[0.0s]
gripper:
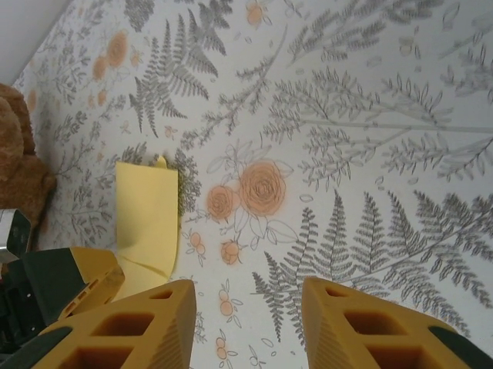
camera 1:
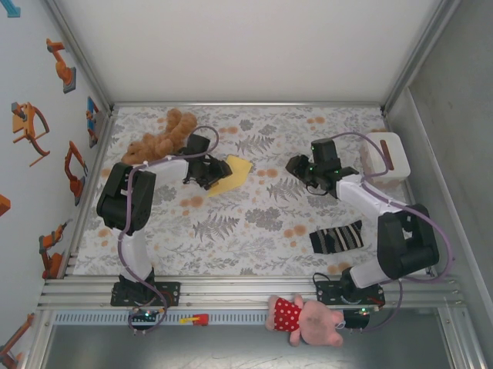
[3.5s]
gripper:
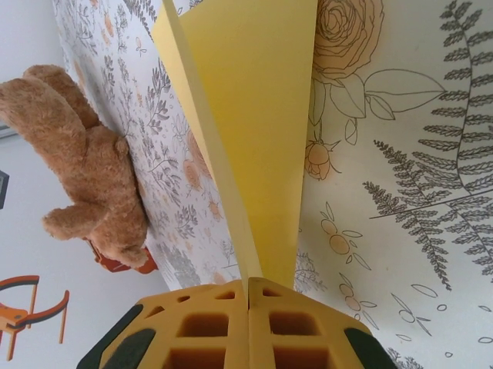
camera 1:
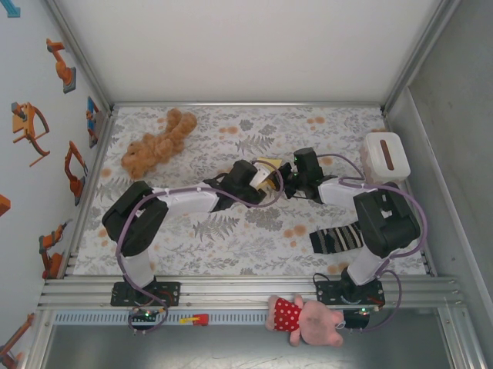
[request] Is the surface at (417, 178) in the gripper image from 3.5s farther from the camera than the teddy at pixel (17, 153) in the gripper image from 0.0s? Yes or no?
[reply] No
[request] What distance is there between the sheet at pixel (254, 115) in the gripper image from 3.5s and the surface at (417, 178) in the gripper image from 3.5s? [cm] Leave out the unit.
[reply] 6.3
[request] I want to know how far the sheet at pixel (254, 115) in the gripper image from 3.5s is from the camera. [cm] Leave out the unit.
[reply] 11.9
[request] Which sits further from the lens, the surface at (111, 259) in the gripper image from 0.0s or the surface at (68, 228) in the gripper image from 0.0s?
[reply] surface at (68, 228) in the gripper image from 0.0s
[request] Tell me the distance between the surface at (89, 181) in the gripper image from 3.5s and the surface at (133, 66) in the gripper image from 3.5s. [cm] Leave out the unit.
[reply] 18.5
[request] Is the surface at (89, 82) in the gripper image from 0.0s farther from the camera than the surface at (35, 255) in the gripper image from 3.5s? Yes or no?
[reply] No
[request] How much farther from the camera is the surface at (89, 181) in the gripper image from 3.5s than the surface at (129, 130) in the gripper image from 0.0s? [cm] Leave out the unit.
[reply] 6.7
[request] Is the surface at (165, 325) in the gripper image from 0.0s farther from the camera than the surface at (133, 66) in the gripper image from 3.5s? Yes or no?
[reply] No
